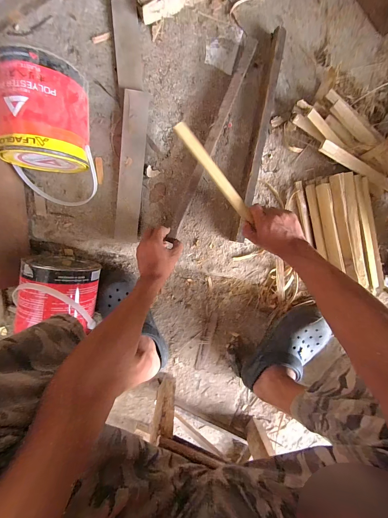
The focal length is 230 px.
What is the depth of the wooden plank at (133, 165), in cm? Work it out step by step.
Opposite edges: (137, 90), (126, 241)
Actual size ≈ 34.6 cm
Apparent size = sqrt((137 - 126)^2 + (241 - 90)^2) = 151 px
Depth = focal length * actual size / apparent size = 230 * 34.6 / 151 = 52.7 cm
